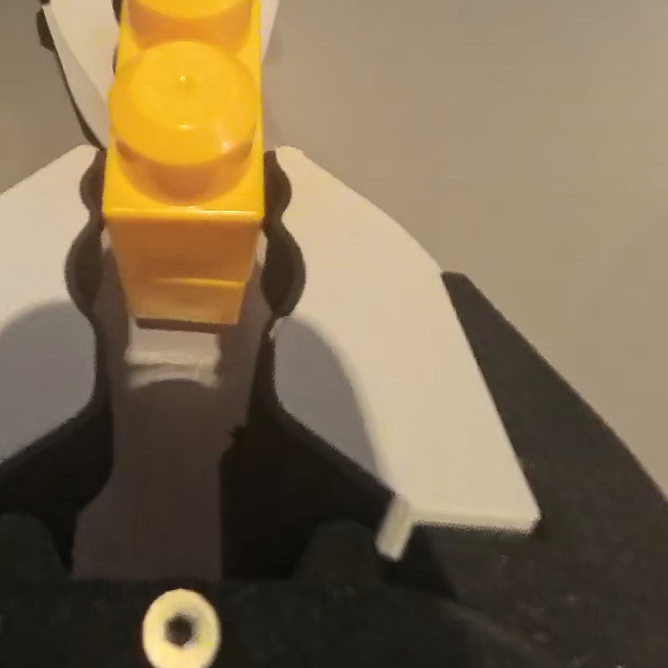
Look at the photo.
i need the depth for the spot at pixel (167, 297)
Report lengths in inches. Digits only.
5.9
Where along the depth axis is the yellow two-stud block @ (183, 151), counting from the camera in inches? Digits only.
3.7
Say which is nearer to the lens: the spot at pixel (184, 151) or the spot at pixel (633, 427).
spot at pixel (184, 151)
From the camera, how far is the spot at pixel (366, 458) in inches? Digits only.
2.9
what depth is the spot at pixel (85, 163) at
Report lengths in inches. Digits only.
4.2
